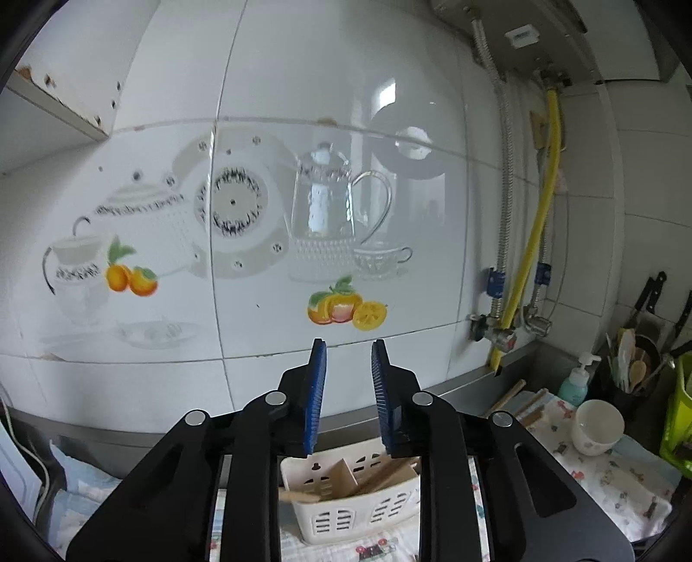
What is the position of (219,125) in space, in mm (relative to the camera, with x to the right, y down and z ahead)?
(-128, -153, 210)

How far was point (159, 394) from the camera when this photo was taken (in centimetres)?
23.5

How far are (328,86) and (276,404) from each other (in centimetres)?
30.4

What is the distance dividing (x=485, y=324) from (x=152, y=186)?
490 mm

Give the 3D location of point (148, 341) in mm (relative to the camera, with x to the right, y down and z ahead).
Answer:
(-216, 67, 222)

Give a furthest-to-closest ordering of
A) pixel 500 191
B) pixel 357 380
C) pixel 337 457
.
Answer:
pixel 500 191 > pixel 357 380 > pixel 337 457

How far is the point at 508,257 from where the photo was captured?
414mm

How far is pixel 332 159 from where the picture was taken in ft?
0.87

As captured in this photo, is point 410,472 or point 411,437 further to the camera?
point 410,472

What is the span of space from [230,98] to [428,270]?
1.037 feet

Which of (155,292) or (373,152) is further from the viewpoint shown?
(373,152)

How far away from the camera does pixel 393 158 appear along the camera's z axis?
29.1cm

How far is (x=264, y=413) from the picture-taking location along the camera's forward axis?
0.234 ft

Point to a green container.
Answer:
(679,411)

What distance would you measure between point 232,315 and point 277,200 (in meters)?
0.13

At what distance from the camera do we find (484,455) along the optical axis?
6.0 cm

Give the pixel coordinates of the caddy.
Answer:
(350, 502)

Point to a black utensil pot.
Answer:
(624, 400)

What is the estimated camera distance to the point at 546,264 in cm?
39.1

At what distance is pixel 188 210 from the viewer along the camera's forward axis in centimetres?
21.8
